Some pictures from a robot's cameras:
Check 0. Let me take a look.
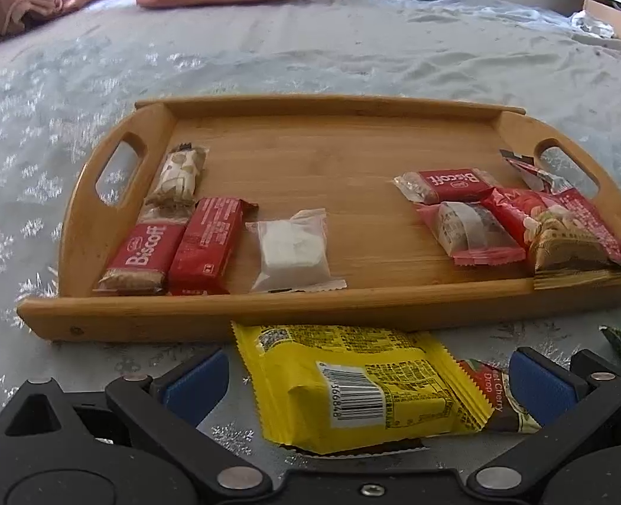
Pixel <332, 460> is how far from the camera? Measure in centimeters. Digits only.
15.3
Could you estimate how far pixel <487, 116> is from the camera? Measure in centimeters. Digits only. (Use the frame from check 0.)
39.2
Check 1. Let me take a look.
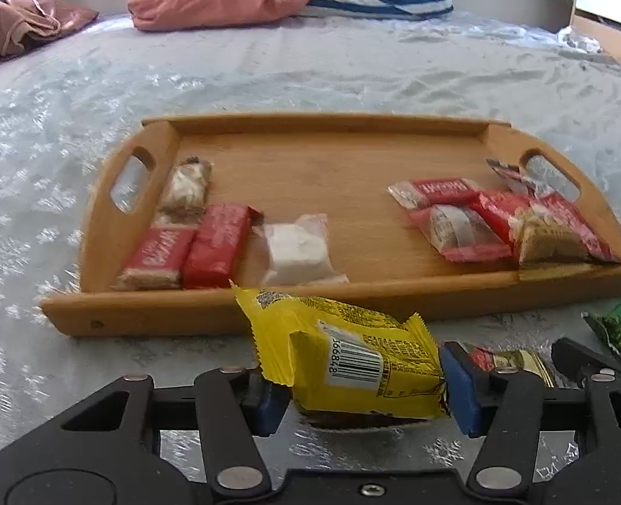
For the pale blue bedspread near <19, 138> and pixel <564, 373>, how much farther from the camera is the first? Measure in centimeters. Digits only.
22.9
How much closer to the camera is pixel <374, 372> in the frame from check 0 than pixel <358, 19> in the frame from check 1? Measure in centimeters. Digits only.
99.0
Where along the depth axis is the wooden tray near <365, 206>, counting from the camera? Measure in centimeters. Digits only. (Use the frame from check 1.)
30.7
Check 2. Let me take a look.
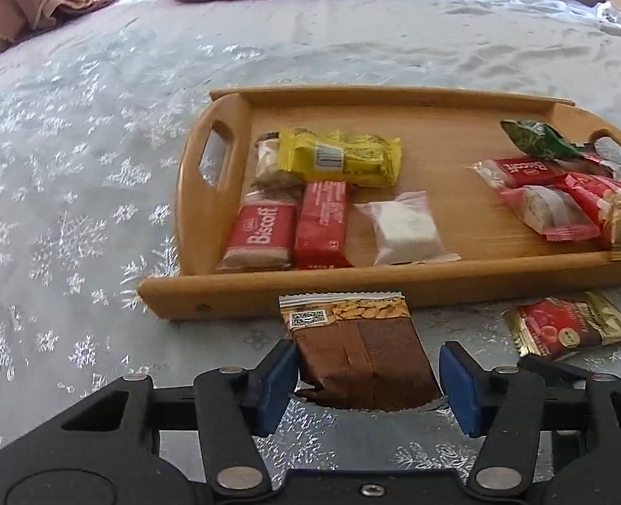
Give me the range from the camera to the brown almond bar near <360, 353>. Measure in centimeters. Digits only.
15.1
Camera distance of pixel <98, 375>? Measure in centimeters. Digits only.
18.7
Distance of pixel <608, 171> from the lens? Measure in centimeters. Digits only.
28.4
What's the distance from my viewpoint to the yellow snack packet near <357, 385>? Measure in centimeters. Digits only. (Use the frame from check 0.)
14.2
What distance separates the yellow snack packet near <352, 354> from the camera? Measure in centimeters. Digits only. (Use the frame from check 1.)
12.5
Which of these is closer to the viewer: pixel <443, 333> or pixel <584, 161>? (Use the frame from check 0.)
pixel <443, 333>
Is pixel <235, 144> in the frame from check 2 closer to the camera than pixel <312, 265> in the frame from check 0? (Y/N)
N
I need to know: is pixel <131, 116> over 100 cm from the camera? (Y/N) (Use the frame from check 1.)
N
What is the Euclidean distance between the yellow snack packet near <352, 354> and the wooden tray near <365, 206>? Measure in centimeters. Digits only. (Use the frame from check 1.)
19.4
